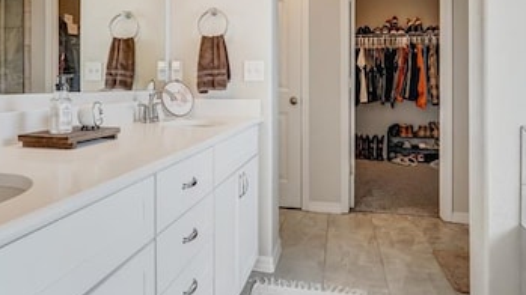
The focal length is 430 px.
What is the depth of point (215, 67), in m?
2.42
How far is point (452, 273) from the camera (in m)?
2.41
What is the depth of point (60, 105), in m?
1.42
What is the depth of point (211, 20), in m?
2.51
